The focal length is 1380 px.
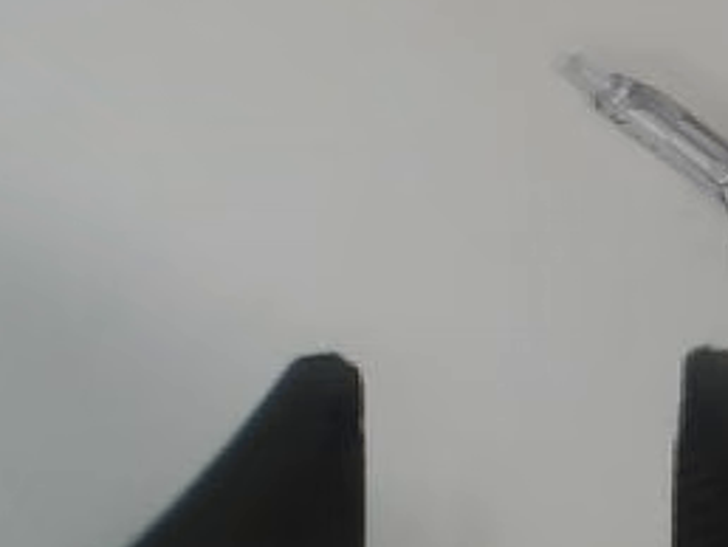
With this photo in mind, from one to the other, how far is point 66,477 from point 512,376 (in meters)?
0.105

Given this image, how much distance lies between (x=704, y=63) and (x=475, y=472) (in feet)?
0.393

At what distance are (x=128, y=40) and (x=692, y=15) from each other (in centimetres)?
14.5

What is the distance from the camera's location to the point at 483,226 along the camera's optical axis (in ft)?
1.118

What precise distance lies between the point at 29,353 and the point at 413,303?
0.285 ft

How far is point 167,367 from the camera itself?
323mm

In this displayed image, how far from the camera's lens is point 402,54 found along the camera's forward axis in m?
0.335

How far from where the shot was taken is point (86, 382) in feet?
1.047

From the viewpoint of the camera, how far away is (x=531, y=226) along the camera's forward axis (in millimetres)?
344

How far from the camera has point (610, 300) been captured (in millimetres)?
350

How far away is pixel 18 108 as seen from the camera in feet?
1.029

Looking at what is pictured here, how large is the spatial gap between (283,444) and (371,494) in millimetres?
237

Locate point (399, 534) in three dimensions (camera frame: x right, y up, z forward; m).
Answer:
(0.009, -0.060, 0.338)

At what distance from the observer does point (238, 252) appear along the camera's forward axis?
32.6 centimetres

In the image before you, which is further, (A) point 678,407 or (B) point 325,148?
(A) point 678,407

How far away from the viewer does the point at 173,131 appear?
32.2 centimetres

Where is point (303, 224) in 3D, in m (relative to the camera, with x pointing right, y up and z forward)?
(-0.014, 0.012, 0.330)

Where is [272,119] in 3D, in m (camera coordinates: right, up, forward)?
(-0.022, 0.036, 0.327)

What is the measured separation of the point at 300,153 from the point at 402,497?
0.277ft
